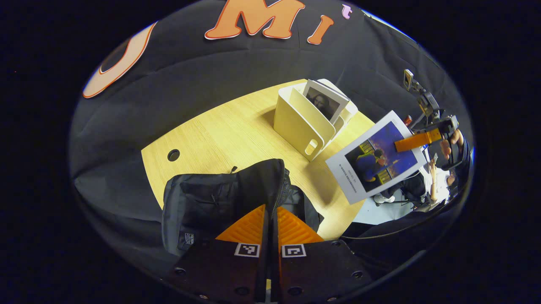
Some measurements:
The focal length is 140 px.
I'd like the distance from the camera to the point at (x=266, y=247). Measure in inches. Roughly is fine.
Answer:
I'd say 3 in.
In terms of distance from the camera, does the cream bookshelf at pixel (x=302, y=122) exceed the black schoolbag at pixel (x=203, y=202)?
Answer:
yes
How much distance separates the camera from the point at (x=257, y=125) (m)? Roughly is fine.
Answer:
Depth: 0.56 m.
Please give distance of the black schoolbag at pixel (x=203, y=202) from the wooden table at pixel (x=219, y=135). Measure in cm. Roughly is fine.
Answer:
Around 31 cm, point to point.
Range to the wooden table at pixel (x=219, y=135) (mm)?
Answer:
That's 514 mm.
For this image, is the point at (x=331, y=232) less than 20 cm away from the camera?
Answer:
no
